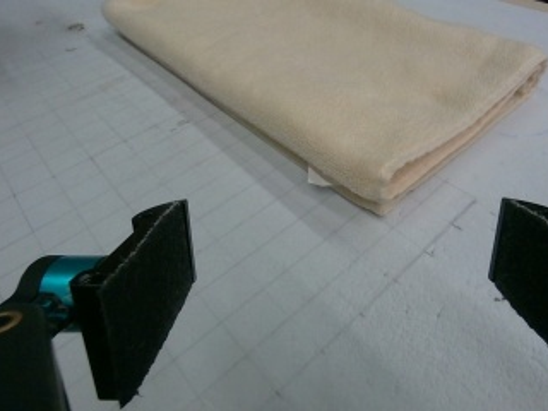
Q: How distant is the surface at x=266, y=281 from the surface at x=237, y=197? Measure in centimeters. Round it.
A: Around 6 centimeters.
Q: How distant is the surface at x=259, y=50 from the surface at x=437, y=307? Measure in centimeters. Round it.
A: Around 21 centimeters.
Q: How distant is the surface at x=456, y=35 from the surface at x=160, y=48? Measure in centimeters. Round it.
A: Around 22 centimeters.
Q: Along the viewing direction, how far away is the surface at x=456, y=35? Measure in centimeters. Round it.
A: Maybe 25 centimeters.
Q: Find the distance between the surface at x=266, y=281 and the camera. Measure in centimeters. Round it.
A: Depth: 18 centimeters.
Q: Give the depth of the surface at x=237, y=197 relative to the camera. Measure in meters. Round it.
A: Around 0.21 meters.
